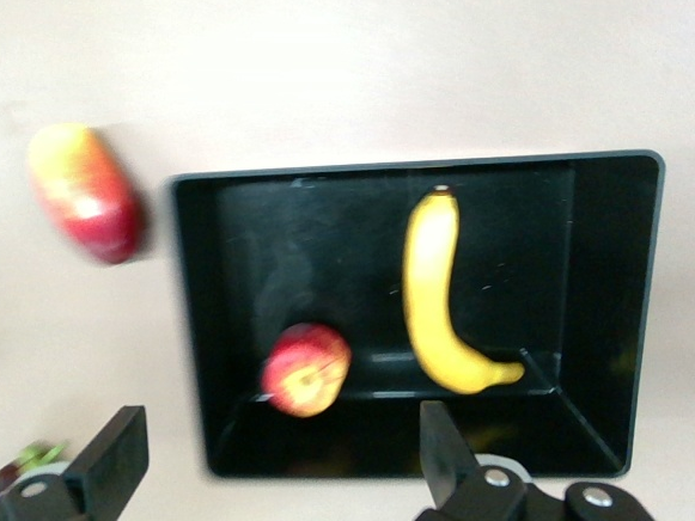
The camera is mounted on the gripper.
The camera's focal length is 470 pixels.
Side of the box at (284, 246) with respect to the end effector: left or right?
left

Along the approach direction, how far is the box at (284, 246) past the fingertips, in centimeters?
25.5 cm

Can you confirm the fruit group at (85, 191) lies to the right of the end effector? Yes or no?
no

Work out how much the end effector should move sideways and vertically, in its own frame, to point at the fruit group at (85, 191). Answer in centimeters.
left by 17.1 cm; up by 8.2 cm

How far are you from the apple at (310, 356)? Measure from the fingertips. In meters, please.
0.212 m

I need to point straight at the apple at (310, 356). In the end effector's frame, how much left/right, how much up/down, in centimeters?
right by 0.5 cm; down by 5.1 cm

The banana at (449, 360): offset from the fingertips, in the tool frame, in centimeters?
right by 12.3 cm; down by 6.1 cm; forward by 22.5 cm

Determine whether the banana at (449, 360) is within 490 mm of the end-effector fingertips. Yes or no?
yes

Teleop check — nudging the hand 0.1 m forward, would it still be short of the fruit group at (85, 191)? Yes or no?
yes

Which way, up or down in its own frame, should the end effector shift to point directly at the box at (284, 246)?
up

